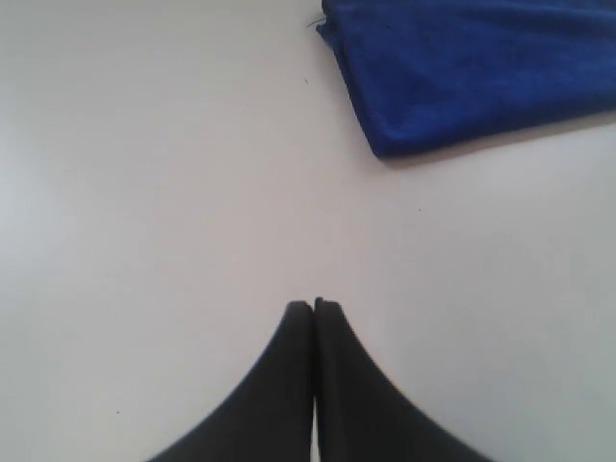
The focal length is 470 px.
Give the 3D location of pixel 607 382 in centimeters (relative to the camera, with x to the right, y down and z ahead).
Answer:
(18.8, 10.8, 29.8)

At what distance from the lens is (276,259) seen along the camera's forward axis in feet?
1.100

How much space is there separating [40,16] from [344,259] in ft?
1.241

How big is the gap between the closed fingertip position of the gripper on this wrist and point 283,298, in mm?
204

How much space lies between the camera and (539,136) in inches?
15.69

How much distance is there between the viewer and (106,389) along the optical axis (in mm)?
289

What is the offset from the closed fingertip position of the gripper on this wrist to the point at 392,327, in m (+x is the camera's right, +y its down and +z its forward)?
(0.055, 0.046, 0.193)

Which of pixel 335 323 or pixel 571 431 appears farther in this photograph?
pixel 571 431

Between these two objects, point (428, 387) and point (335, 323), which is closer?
point (335, 323)

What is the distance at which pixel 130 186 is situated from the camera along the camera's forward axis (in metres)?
0.364

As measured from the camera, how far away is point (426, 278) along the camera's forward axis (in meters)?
0.331

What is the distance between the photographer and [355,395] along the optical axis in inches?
2.98

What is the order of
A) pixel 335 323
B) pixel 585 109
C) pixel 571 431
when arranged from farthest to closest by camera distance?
pixel 585 109 → pixel 571 431 → pixel 335 323

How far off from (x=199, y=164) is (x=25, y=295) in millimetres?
150

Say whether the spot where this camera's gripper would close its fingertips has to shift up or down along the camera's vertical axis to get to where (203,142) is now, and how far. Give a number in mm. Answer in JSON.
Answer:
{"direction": "up", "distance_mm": 86}

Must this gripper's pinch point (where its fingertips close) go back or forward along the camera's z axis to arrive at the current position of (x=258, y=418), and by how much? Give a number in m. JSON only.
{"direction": "back", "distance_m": 0.050}

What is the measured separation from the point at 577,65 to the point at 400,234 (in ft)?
0.791

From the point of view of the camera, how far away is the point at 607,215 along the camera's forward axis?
0.361 metres

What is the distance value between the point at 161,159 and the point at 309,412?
13.06 inches

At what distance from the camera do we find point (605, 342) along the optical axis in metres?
0.311

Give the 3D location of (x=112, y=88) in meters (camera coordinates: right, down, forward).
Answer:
(-0.168, -0.106, 0.415)

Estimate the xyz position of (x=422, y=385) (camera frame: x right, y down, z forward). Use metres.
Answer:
(0.072, 0.108, 0.294)

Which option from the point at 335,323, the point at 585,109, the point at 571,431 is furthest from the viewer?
the point at 585,109

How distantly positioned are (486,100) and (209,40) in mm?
256

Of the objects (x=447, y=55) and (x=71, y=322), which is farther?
(x=447, y=55)

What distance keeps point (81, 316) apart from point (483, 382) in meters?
0.260

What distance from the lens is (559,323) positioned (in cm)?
31.6
